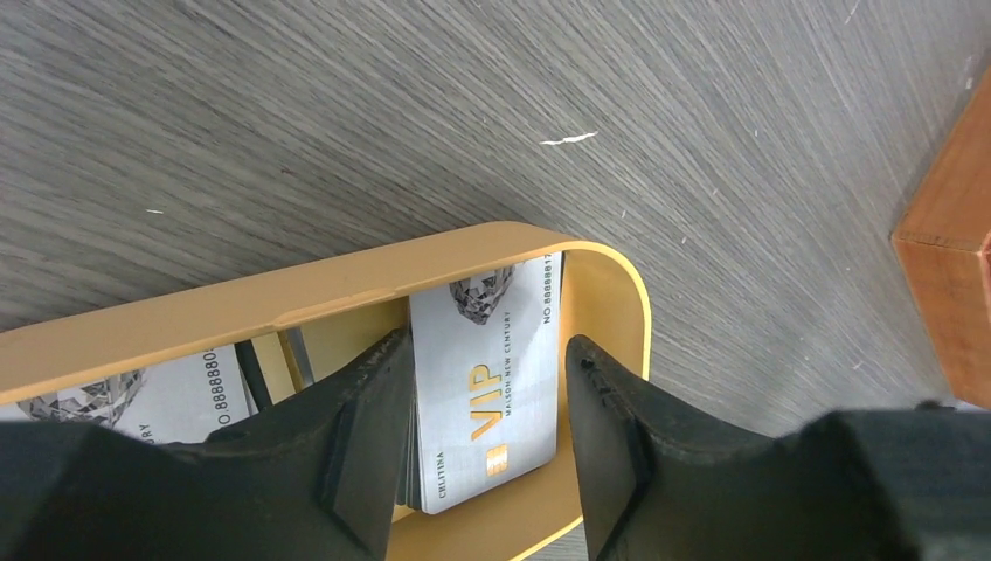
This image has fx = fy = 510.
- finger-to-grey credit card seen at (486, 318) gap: 8 mm
